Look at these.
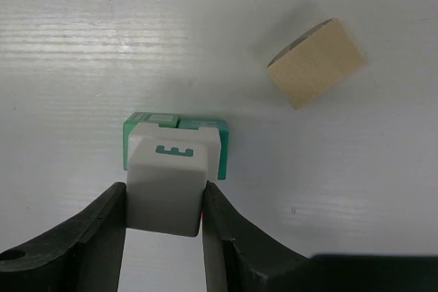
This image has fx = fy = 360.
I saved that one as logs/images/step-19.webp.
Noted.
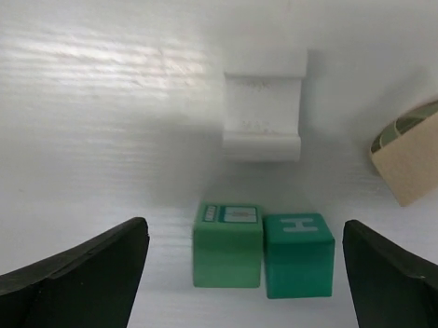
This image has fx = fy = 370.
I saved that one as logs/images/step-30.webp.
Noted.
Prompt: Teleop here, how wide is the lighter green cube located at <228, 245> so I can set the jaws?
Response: around 2.9cm

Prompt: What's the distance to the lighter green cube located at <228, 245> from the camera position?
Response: around 15.2cm

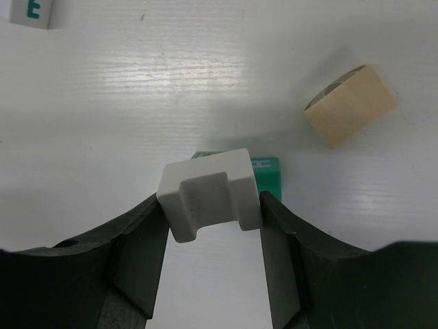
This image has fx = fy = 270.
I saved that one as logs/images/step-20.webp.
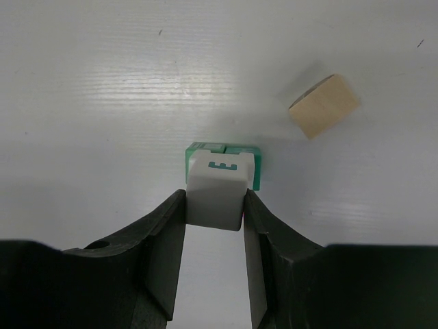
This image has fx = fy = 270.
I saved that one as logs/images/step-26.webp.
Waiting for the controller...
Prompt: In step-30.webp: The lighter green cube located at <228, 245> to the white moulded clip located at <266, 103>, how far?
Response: around 6.0cm

